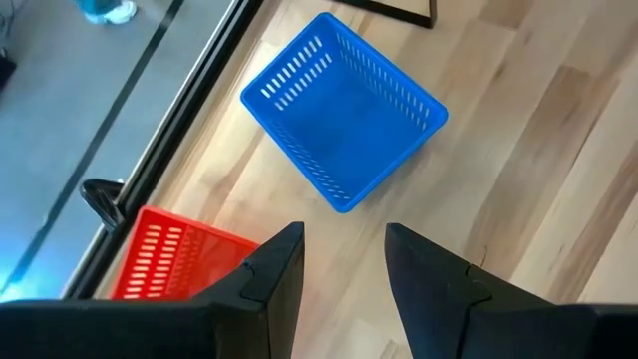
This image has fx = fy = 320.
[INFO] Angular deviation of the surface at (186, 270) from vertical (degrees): 83°
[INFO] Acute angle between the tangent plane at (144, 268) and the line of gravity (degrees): 15°
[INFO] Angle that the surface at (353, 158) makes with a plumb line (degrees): 87°
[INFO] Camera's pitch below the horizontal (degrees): 68°
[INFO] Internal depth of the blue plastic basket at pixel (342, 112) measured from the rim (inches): 2.2 in
